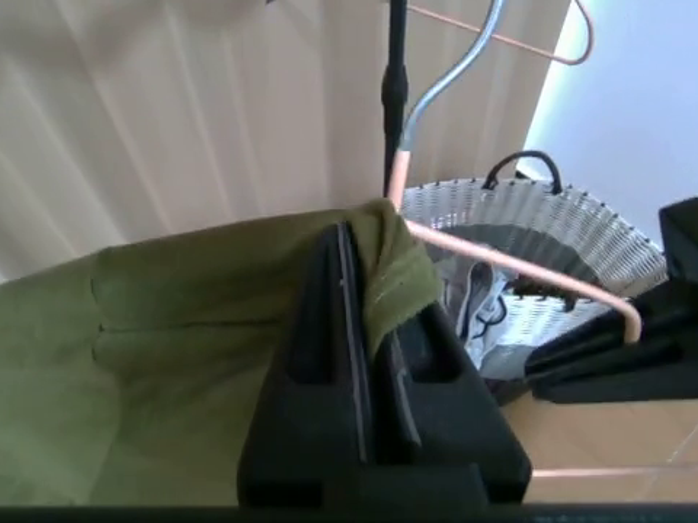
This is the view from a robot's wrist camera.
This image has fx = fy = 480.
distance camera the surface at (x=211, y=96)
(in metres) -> I'd estimate 0.705 m.
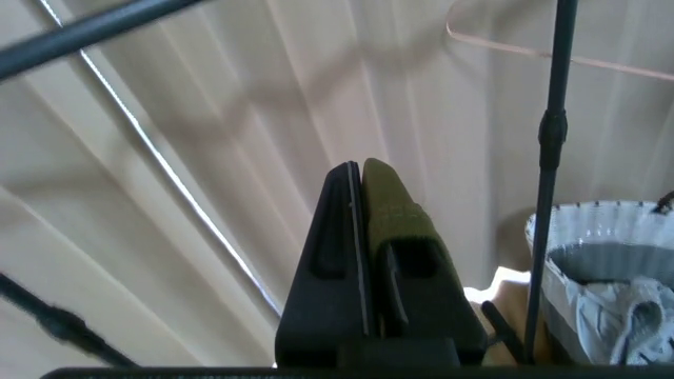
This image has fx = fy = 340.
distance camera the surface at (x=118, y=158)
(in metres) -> I'd estimate 0.586 m.
